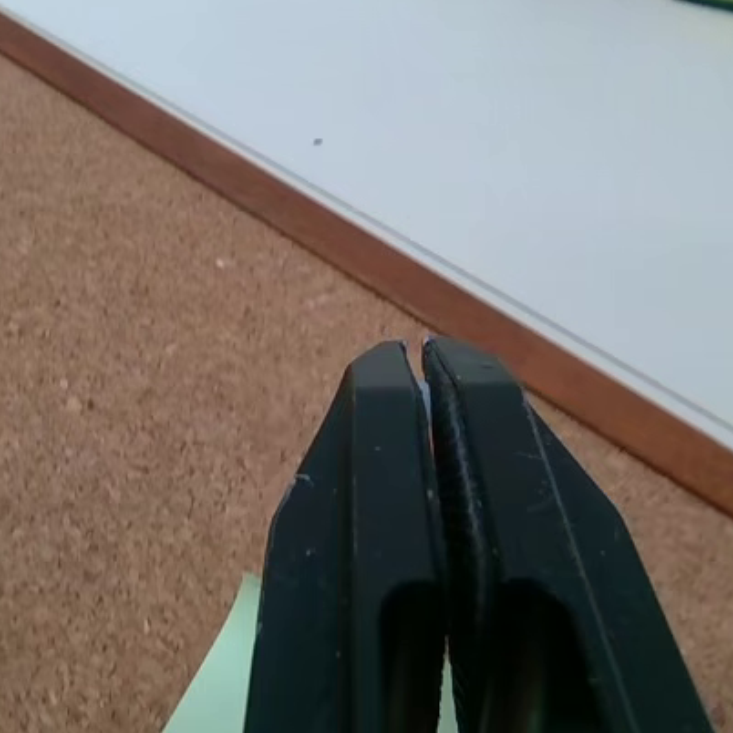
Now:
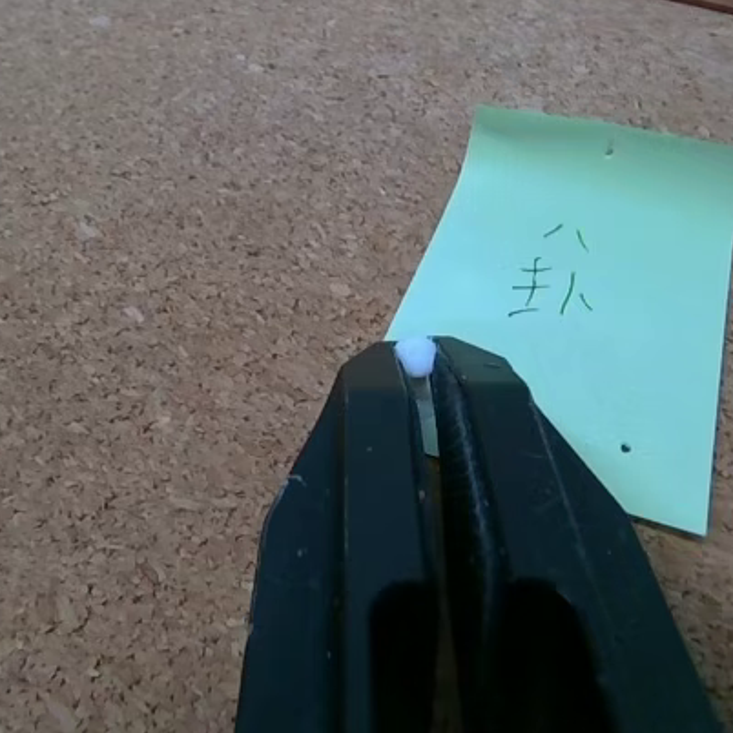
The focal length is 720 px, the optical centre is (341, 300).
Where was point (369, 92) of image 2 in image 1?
[177, 466]
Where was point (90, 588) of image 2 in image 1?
out of view
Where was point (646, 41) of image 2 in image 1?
hidden
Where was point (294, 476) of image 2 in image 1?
on the gripper
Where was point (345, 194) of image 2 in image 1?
[107, 622]
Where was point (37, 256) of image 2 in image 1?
out of view
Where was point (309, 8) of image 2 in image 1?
[154, 322]
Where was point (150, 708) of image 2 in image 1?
out of view
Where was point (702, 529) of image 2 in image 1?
out of view
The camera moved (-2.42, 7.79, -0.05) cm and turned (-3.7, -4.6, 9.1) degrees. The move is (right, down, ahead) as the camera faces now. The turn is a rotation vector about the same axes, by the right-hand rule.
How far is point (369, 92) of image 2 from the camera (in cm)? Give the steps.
Same point in image 1: (177, 466)
Lens distortion: small
Corrected for the turn = (177, 466) rotated by (3.7, 4.6, -9.1) degrees = (262, 435)
Parallax in y = 435 - 92 = 343 px
Pixels from centre = 435 - 300 = 135 px
Depth = (focal length * move down - pixels from centre * move ahead) / parallax = (720 * 7.79 - 135 * (-0.05)) / 343 = (5608.8 - (-6.75)) / 343 = 5615.55 / 343 = 16.4 cm
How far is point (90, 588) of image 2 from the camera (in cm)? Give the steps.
Same point in image 1: out of view, so can't triangulate
Depth ~ 9.4 cm
